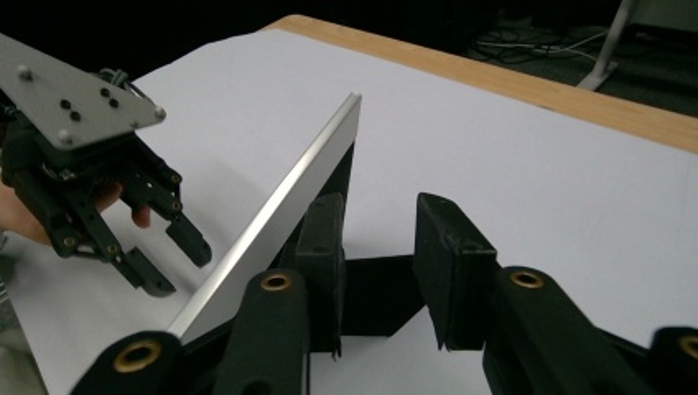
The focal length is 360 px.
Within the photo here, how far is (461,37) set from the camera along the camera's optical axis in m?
1.897

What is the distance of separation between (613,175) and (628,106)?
6.24 inches

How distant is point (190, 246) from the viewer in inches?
10.19

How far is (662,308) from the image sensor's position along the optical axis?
247 mm

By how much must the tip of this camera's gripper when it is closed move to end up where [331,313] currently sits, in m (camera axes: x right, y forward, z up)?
(-0.012, -0.037, -0.018)

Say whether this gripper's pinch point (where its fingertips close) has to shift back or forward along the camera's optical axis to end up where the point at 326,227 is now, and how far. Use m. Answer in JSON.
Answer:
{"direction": "back", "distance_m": 0.027}

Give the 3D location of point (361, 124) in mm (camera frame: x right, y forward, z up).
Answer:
(15, 428, 87)

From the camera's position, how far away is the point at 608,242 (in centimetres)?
28.5

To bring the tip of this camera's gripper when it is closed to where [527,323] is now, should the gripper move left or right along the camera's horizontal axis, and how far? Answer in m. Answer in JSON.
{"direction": "right", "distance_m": 0.020}

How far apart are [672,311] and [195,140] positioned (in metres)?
0.483

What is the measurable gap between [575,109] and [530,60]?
1.664 meters

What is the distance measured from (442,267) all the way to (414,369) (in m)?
0.189

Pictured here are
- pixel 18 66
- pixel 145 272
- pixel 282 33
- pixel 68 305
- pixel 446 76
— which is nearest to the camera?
pixel 18 66

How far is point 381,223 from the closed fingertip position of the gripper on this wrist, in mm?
213

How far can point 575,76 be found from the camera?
1.693m

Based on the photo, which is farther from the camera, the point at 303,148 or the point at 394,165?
the point at 303,148

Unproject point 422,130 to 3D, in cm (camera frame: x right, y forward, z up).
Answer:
(8.4, 40.5, 7.5)

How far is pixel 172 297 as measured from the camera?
0.298 metres

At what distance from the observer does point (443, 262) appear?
0.077m

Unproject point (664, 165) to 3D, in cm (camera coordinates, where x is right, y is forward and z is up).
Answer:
(29.6, 33.3, 3.0)

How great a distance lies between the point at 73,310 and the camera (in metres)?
0.301

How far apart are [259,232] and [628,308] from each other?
0.265m

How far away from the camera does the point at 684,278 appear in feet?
0.850

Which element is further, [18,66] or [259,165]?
[259,165]

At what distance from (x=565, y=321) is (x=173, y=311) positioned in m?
0.299

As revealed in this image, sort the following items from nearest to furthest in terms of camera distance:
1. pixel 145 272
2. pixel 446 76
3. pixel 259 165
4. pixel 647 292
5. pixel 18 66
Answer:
1. pixel 18 66
2. pixel 145 272
3. pixel 647 292
4. pixel 259 165
5. pixel 446 76

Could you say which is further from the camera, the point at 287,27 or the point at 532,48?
the point at 532,48
